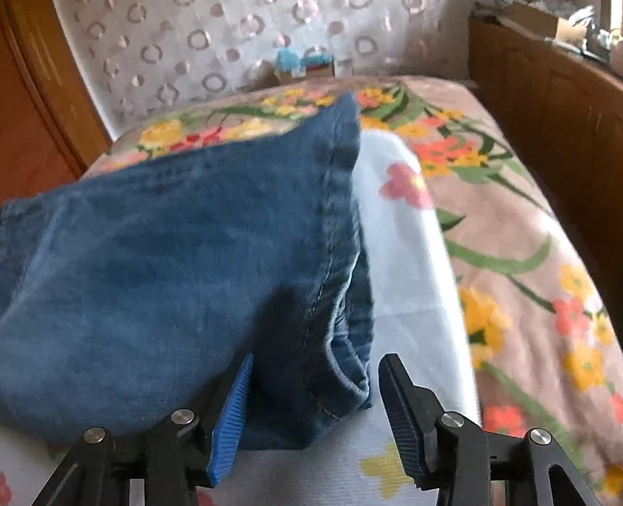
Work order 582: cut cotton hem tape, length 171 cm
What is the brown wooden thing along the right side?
A wooden cabinet
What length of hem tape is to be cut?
171 cm
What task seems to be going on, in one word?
Folding
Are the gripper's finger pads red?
No, the visible finger pad is blue.
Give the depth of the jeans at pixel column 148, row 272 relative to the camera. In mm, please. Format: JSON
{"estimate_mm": 151}
